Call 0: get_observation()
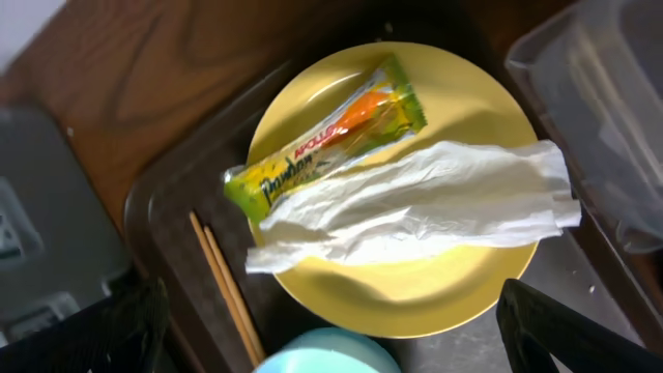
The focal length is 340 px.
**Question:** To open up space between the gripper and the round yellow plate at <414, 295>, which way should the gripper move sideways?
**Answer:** Left

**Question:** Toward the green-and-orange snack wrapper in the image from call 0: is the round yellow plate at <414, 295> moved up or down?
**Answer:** Up

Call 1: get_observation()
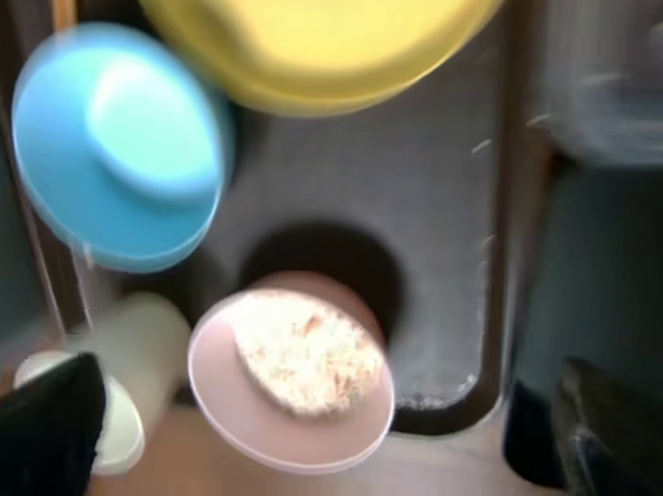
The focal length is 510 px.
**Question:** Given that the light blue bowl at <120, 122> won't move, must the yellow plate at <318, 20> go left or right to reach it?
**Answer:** Left

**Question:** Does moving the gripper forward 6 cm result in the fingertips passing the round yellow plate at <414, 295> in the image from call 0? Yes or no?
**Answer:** No

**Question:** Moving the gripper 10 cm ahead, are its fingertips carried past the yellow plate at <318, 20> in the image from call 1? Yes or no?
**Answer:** No

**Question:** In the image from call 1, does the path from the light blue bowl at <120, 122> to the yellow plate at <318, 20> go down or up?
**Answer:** Up

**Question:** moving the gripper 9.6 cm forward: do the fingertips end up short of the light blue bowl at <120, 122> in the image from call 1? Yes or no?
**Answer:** Yes

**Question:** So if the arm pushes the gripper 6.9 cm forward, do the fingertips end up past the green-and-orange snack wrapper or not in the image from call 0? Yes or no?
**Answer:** No

